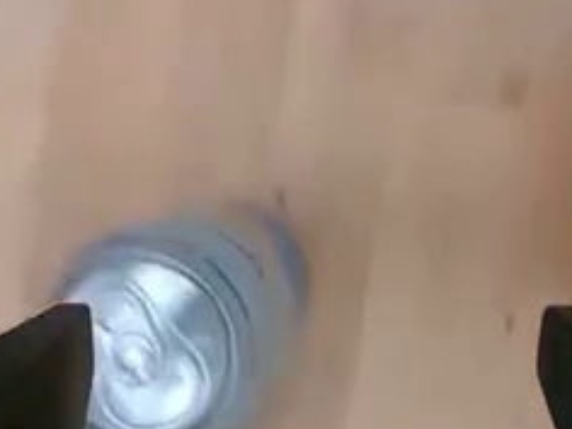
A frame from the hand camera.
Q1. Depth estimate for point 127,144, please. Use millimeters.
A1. approx. 321 mm

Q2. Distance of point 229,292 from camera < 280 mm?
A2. yes

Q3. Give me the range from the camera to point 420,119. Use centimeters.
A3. approx. 30.5 cm

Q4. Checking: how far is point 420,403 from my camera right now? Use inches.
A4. approx. 12.4 in

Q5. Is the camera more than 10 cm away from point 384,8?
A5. yes

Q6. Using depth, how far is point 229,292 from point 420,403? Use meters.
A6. approx. 0.142 m

